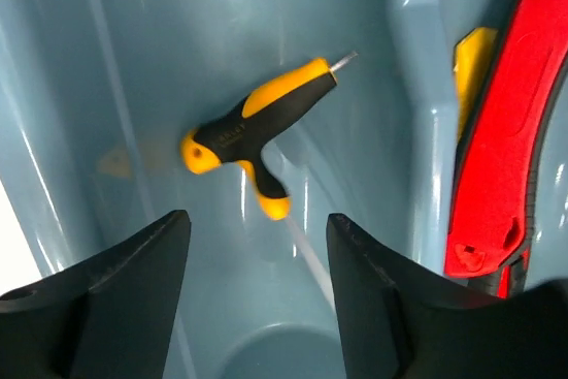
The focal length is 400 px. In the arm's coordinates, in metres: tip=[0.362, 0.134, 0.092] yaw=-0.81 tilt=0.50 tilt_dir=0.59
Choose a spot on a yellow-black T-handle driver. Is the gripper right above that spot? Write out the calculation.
Yellow-black T-handle driver: pixel (256, 132)
Going straight down, the gripper lands at: (253, 183)
Offset right in the picture: about 0.001 m
Offset up in the picture: about 0.023 m
Picture right, in the arm's axes = (cos(yaw), sin(yaw)) = (cos(-0.81), sin(-0.81)) = (0.689, -0.724)
Picture up, in the arm's axes = (-sin(yaw), cos(yaw)) = (0.724, 0.689)
Move = offset right * picture right + offset up * picture up = 0.001 * (0.689, -0.724) + 0.023 * (0.724, 0.689) = (0.017, 0.015) m
New position = tip + move = (0.362, 0.134) + (0.017, 0.015) = (0.379, 0.149) m
Distance to move = sqrt(0.017^2 + 0.015^2) = 0.023 m
Lined up (within 0.02 m)? 0.023 >= 0.02, so no
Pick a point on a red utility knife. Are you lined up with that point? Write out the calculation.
Red utility knife: pixel (508, 117)
Going straight down, the gripper lands at: (253, 183)
Offset right in the picture: about 0.108 m
Offset up in the picture: about 0.031 m
Picture right, in the arm's axes = (cos(yaw), sin(yaw)) = (cos(-0.81), sin(-0.81)) = (0.689, -0.724)
Picture up, in the arm's axes = (-sin(yaw), cos(yaw)) = (0.724, 0.689)
Move = offset right * picture right + offset up * picture up = 0.108 * (0.689, -0.724) + 0.031 * (0.724, 0.689) = (0.097, -0.057) m
New position = tip + move = (0.362, 0.134) + (0.097, -0.057) = (0.459, 0.077) m
Distance to move = sqrt(0.097^2 + (-0.057)^2) = 0.113 m
Lined up (within 0.02 m)? 0.113 >= 0.02, so no
